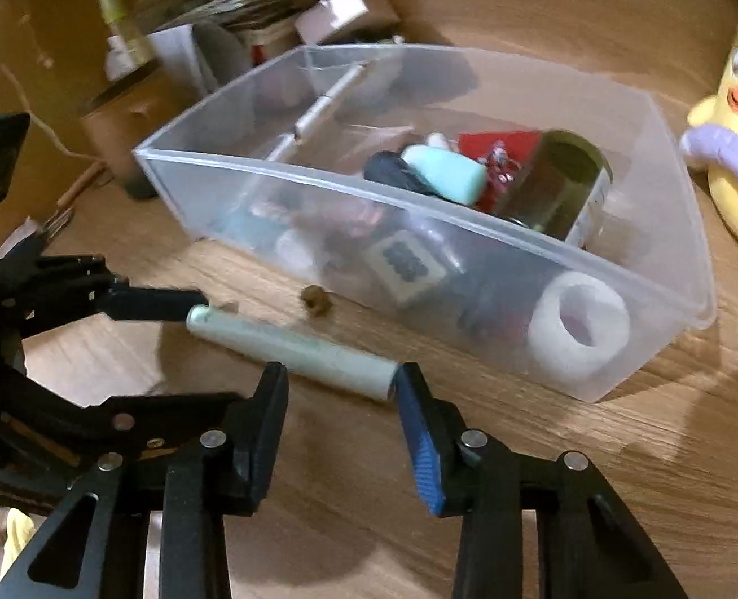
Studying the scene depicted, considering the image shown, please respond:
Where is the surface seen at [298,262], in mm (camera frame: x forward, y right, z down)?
(165, -34, -18)

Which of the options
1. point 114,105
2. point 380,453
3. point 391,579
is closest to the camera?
point 391,579

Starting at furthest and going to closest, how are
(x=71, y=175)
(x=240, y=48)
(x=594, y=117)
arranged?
1. (x=71, y=175)
2. (x=240, y=48)
3. (x=594, y=117)

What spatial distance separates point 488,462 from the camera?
7.2 centimetres

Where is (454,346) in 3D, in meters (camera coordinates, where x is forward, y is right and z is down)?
(0.145, 0.037, 0.020)

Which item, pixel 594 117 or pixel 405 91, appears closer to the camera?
pixel 594 117

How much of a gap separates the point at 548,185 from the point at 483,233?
69 mm

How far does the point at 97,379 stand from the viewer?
15.9 centimetres

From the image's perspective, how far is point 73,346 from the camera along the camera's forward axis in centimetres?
17.7

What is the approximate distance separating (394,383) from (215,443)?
0.236 feet

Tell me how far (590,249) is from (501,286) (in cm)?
11.1

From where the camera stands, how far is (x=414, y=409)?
0.323ft

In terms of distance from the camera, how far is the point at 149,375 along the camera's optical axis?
15.7 cm

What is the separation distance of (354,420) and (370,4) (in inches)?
12.27

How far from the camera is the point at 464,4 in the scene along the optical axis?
226 mm

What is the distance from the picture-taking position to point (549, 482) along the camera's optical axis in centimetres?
6.6

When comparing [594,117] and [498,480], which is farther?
[594,117]

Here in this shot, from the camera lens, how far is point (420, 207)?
8.7cm

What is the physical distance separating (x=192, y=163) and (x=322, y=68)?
16.4 centimetres

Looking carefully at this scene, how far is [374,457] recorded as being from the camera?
0.123m

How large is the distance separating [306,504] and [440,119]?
244 millimetres

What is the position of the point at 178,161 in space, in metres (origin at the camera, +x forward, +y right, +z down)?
(0.137, -0.089, -0.065)
